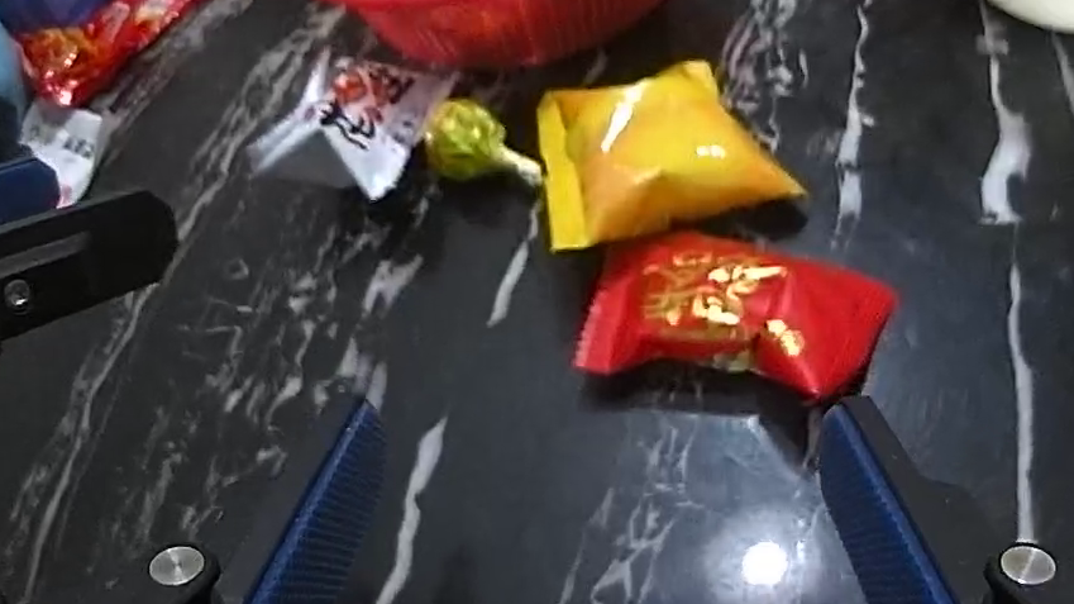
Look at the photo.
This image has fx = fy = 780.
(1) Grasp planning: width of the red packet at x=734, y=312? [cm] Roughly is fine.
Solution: 3cm
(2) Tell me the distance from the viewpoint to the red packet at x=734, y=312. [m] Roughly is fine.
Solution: 0.19m
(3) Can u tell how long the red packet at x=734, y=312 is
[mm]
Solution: 80mm
